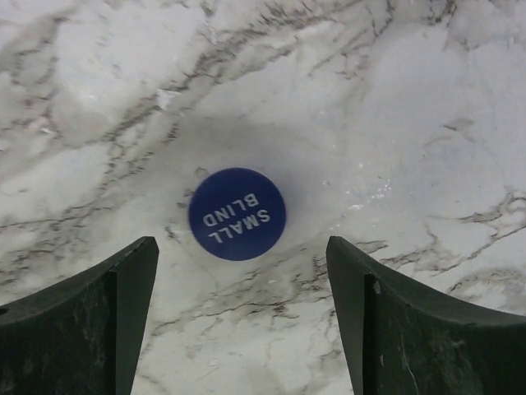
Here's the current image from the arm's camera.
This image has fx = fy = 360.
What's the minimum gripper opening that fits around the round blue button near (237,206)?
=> 47 mm
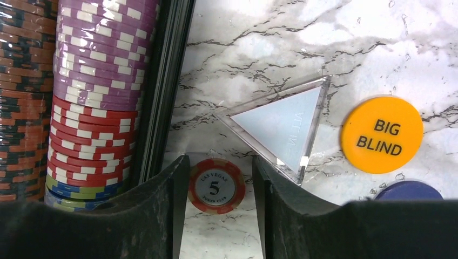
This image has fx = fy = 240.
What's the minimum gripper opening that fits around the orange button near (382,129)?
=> 49 mm
